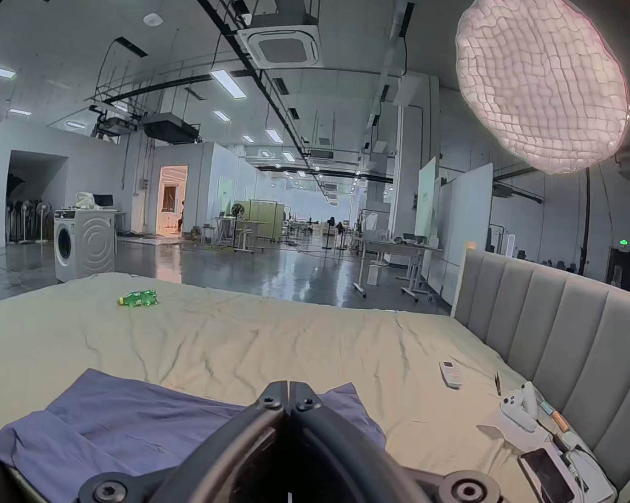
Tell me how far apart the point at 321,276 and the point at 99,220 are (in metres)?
3.286

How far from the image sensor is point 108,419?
0.980ft

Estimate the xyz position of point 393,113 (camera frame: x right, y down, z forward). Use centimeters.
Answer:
(224.7, -388.0, 652.5)

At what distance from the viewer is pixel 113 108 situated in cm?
476.6

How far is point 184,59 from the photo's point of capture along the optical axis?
4.890 metres

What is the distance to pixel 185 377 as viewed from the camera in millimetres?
498

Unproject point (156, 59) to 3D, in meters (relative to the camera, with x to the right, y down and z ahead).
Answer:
(-3.831, -5.069, 4.678)

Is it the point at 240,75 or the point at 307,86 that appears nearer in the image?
the point at 240,75

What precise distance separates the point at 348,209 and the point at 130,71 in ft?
24.291

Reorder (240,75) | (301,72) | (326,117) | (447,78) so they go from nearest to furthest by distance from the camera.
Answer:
1. (240,75)
2. (447,78)
3. (301,72)
4. (326,117)

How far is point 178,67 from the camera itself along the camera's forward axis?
16.914ft

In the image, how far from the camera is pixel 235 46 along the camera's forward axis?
3231 millimetres

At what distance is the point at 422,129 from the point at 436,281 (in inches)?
157.77

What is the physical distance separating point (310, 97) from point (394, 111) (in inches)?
98.35

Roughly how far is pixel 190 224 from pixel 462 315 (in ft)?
23.761

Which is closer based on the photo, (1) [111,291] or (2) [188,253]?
(1) [111,291]

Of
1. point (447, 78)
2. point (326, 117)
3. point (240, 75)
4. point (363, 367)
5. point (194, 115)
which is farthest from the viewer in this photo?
point (326, 117)

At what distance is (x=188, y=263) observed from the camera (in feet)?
13.627

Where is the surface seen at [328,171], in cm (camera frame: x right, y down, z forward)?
(42.1, -230.3, 735.3)

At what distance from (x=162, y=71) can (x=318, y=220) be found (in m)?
6.208

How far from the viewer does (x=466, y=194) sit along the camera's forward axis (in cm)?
302.0

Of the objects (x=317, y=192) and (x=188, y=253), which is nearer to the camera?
(x=188, y=253)

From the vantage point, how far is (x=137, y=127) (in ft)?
20.000
